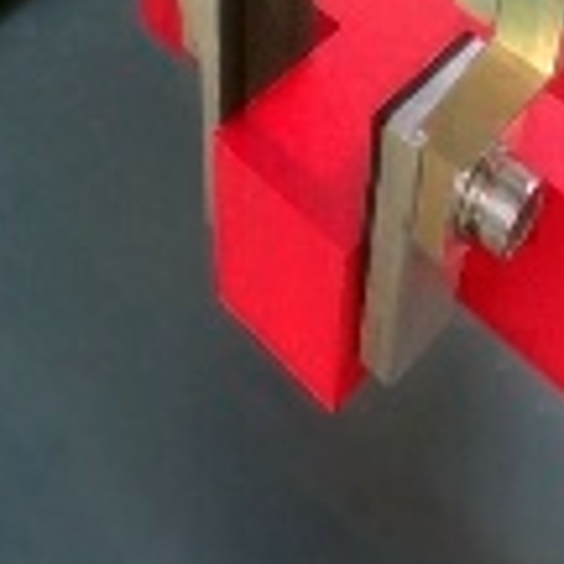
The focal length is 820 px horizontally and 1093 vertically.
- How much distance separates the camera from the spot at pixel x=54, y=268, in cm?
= 25.1
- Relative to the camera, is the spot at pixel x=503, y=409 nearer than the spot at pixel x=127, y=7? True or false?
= True
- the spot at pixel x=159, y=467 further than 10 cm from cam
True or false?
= True
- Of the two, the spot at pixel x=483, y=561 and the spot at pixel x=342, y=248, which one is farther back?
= spot at pixel x=483, y=561
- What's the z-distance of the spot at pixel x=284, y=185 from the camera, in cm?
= 14.2
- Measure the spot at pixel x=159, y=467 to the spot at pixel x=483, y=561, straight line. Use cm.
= 8.5
